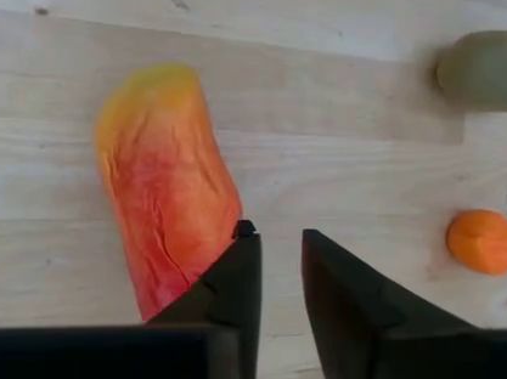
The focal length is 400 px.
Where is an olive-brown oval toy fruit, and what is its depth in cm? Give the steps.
Pixel: (500, 68)
Endpoints: (499, 30), (499, 111)
Span in the image = 111 − 30 = 81 px
Real span ≈ 4.6 cm
Depth = focal length × real span / span in the image = 400 × 4.6 / 81 = 22.7 cm
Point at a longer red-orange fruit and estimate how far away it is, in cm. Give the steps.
Pixel: (170, 188)
Endpoints: (113, 204), (227, 171)
Span in the image = √((227 − 113)² + (204 − 171)²) = 119 px
Real span ≈ 4.7 cm
Depth = focal length × real span / span in the image = 400 × 4.7 / 119 = 15.8 cm
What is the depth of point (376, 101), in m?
0.238
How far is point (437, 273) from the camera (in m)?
0.265
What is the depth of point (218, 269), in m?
0.080
